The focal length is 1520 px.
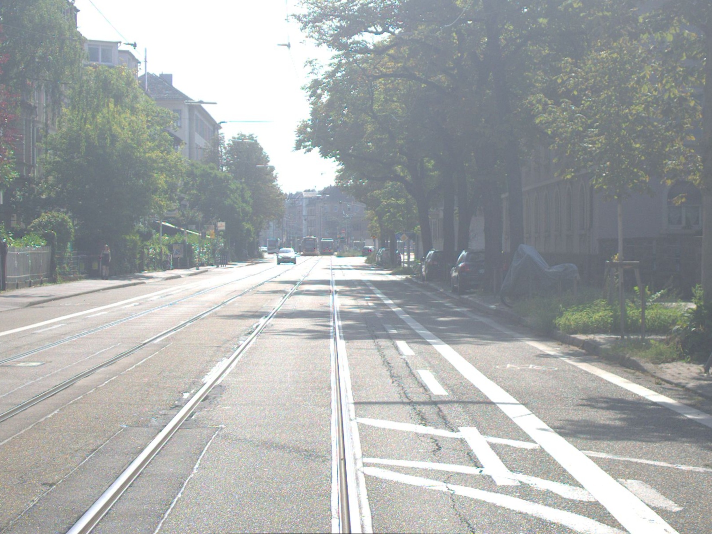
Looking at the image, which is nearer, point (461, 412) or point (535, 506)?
point (535, 506)

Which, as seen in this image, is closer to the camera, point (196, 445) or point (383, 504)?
point (383, 504)

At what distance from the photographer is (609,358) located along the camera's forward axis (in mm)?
22155

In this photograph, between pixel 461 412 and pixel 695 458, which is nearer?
pixel 695 458

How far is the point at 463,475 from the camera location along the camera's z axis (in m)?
10.2

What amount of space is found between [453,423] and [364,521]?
4.86 m

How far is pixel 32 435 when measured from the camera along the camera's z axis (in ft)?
40.9

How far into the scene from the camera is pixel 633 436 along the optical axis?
12.9 m

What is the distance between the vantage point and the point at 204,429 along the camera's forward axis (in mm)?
12974

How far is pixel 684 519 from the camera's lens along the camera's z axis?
8807 mm

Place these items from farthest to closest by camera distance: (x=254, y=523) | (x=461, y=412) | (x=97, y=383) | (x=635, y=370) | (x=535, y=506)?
(x=635, y=370)
(x=97, y=383)
(x=461, y=412)
(x=535, y=506)
(x=254, y=523)

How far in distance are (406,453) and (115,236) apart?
225 ft

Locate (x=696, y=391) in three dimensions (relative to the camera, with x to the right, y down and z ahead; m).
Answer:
(3.85, 1.40, 17.35)

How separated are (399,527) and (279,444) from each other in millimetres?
3572

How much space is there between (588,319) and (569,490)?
652 inches

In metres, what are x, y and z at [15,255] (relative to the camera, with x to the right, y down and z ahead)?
(-10.51, -0.37, 46.92)

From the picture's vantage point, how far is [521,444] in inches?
472

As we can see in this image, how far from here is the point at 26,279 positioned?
5227cm

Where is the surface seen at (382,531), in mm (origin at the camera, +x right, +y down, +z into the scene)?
(147, 1424, 8287)

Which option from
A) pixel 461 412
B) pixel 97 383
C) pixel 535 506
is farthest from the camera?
pixel 97 383

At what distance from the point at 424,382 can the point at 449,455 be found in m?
6.18

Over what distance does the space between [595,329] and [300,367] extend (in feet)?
26.0

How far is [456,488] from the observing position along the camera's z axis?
979 centimetres
